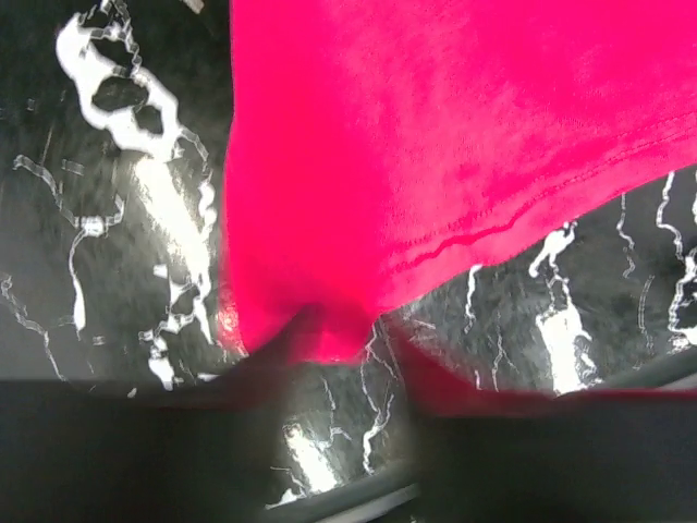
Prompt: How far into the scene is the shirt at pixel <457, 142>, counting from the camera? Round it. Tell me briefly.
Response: Around 14 cm.

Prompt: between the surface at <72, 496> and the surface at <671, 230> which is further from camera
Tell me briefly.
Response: The farther one is the surface at <671, 230>.

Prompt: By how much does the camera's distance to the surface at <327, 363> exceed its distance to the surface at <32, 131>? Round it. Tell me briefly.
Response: Estimated 5 cm.

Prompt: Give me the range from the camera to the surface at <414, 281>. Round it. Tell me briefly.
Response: It's 16 cm away.

